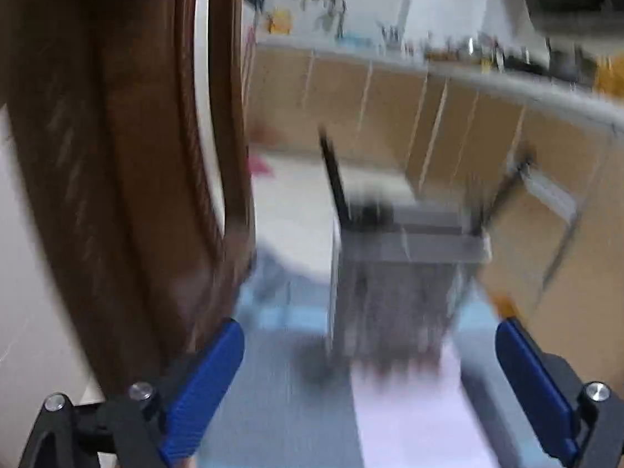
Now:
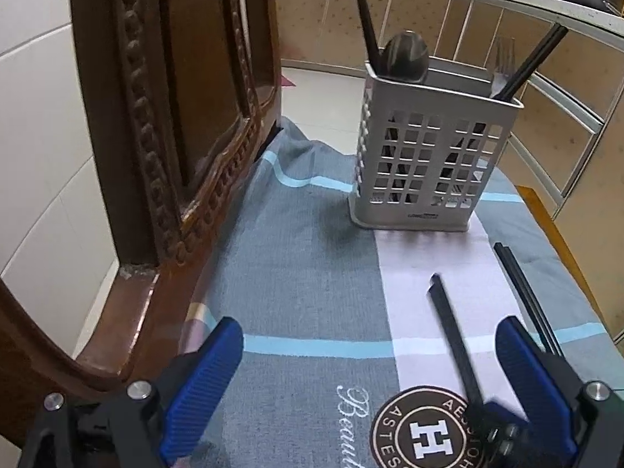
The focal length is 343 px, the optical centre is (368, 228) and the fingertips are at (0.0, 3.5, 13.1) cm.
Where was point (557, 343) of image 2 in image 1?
[526, 467]
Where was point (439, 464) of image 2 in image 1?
out of view
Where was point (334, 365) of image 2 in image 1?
out of view
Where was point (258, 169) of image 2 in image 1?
[236, 312]
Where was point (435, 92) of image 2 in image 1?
[401, 248]
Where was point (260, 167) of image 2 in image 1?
[237, 310]
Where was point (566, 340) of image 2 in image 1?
[533, 465]
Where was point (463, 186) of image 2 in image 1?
[434, 324]
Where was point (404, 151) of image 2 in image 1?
[373, 300]
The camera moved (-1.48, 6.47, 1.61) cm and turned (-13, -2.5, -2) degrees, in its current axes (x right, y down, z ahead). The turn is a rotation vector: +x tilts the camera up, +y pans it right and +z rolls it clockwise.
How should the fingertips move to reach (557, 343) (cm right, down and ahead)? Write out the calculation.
Match in image 1: (526, 467)
Lens distortion: too large to triangulate
Depth: about 26.4 cm
Right of the camera: about 17.2 cm
Down from the camera: about 10.5 cm
Offset = (right, down, depth) - fingertips = (17.2, 10.5, 26.4) - (0.0, 3.5, 13.1) = (17.2, 7.0, 13.3) cm
Between the fingers? no
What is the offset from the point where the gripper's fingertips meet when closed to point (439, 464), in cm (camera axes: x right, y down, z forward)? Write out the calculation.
Match in image 1: out of view, so can't triangulate
Depth: about 18.1 cm
Right of the camera: about 4.6 cm
Down from the camera: about 15.5 cm
Offset = (right, down, depth) - fingertips = (4.6, 15.5, 18.1) - (0.0, 3.5, 13.1) = (4.6, 12.0, 5.0) cm
Between the fingers? no
